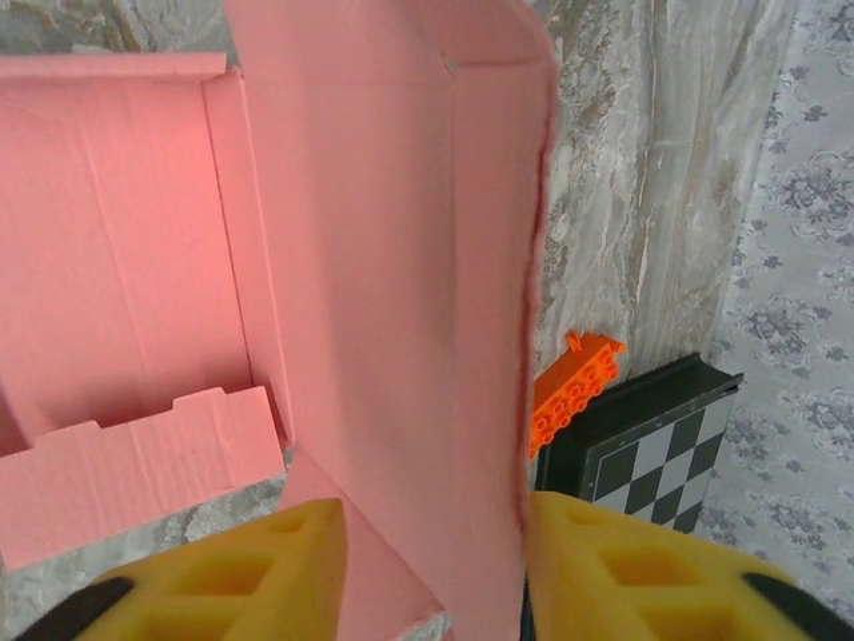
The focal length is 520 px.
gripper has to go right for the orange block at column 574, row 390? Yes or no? yes
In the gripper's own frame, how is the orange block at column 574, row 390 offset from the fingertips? right by 9.7 cm / down by 11.8 cm / forward by 22.4 cm
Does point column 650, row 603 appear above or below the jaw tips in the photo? below
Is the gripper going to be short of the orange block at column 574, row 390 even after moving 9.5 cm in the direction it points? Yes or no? yes
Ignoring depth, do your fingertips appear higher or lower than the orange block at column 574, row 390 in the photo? lower
